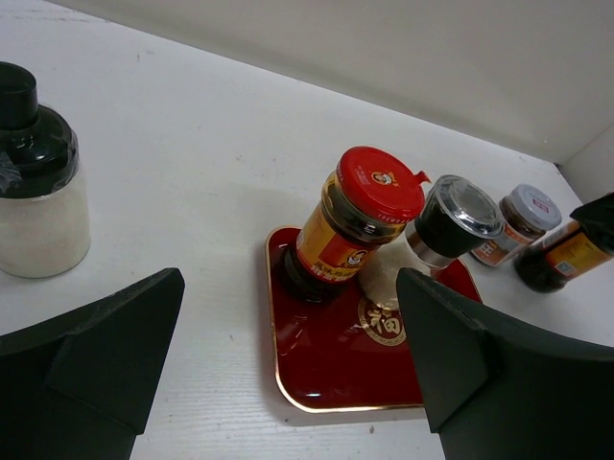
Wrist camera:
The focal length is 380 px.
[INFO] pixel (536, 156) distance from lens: 0.796 m
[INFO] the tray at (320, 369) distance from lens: 0.302 m
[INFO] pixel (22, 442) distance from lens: 0.068 m
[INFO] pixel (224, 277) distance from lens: 0.322 m
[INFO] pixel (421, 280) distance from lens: 0.124 m
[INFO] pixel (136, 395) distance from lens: 0.109 m
